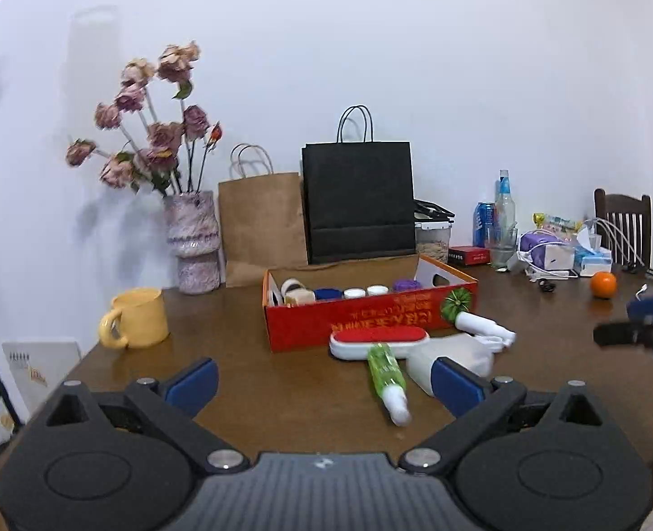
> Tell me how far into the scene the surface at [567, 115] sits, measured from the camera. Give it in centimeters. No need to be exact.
91
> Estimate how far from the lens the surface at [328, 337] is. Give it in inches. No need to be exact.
19
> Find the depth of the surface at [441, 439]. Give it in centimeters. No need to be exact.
7
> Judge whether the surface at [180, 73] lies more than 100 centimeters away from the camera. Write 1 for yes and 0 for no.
0
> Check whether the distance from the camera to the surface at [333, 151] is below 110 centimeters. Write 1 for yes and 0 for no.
1
